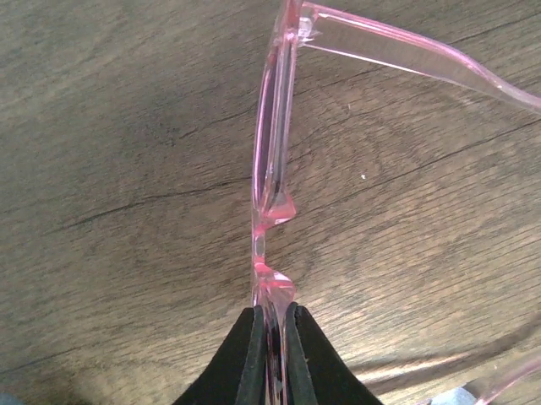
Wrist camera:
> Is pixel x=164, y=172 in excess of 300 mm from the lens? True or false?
False.
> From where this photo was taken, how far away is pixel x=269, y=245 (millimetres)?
125
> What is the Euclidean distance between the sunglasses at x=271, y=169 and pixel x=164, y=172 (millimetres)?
41
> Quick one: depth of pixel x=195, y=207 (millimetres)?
125
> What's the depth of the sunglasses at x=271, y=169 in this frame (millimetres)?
126
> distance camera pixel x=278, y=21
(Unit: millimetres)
126
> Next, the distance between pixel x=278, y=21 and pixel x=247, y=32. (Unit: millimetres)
13
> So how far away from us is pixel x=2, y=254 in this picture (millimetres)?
124
